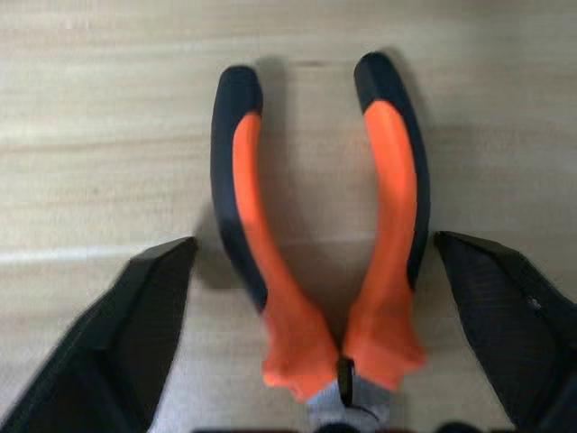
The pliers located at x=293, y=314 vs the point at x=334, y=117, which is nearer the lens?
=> the pliers located at x=293, y=314
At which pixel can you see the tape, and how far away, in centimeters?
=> can't see any tape
